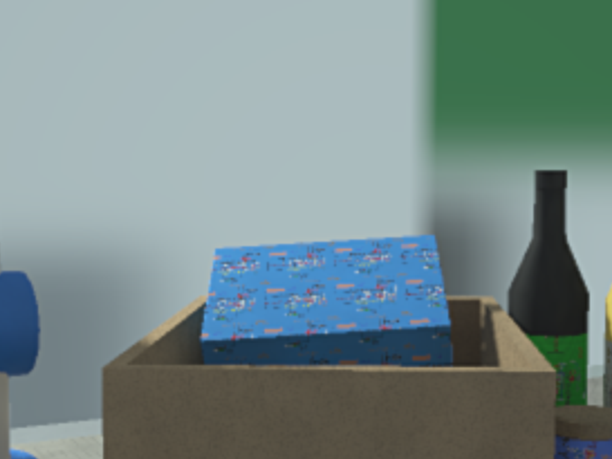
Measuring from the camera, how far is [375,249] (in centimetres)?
105.4

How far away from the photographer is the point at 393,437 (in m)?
0.712

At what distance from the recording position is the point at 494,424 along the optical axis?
0.707m

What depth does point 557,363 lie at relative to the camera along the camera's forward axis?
970 millimetres

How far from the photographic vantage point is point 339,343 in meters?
0.946
